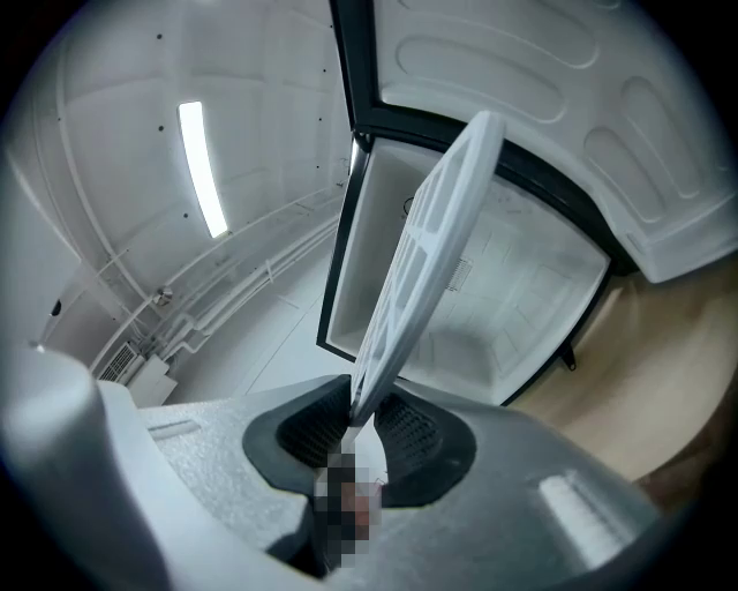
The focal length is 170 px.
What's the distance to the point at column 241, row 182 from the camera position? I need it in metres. 1.851 metres
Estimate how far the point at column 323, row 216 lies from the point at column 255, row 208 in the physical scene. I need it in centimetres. 157.4 centimetres
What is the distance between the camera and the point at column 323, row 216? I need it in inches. 140.4 inches
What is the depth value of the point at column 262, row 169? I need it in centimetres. 203.4 centimetres
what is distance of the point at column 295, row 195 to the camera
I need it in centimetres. 285.1 centimetres
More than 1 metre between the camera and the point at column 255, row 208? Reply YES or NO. YES
